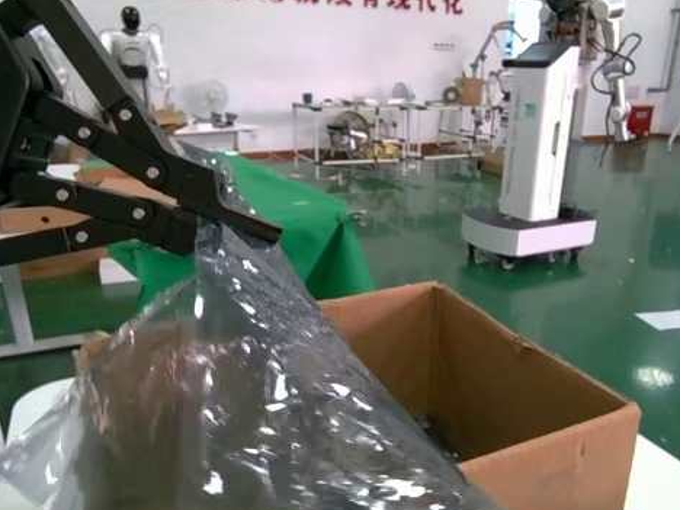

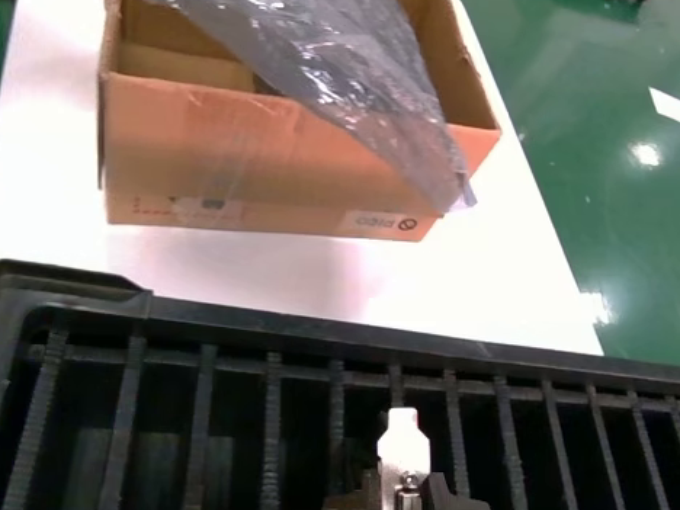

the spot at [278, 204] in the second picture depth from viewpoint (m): 0.5
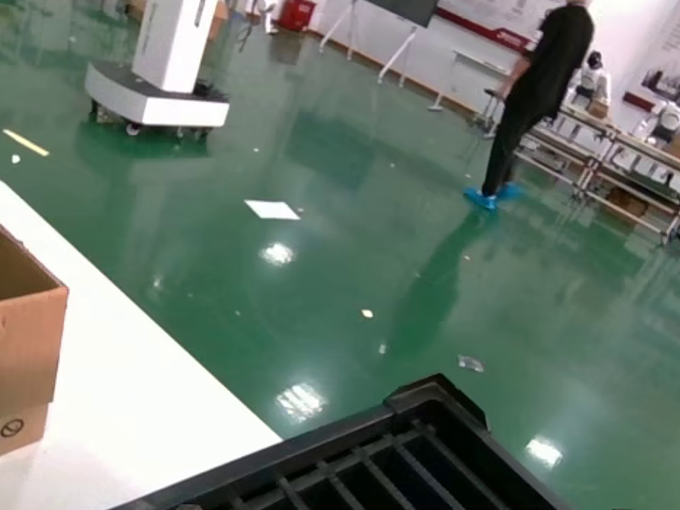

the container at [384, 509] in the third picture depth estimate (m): 0.4
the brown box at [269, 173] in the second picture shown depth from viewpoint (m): 0.5
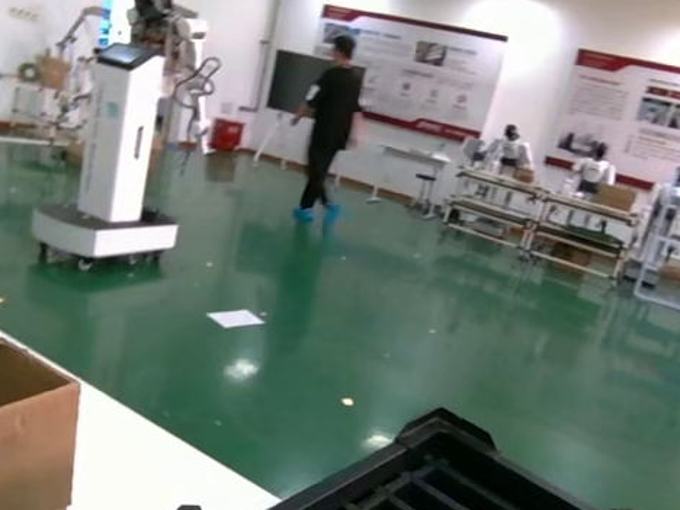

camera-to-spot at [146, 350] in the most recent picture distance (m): 2.4
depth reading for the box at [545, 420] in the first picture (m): 0.4
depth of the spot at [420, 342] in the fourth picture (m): 3.3
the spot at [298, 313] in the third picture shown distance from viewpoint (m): 2.2
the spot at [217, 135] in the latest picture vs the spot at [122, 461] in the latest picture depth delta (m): 7.4
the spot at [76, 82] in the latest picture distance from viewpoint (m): 5.9
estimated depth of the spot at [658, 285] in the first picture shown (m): 2.9
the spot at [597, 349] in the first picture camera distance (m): 2.2
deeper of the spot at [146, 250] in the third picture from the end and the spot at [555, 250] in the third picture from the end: spot at [555, 250] in the third picture from the end
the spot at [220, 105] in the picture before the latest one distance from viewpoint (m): 3.3
